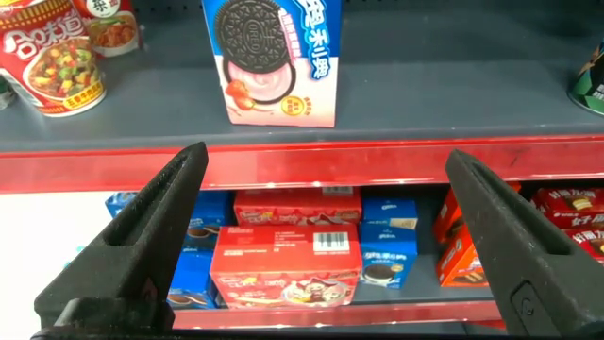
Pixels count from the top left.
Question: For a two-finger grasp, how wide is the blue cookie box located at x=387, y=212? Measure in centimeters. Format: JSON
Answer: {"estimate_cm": 4.8}

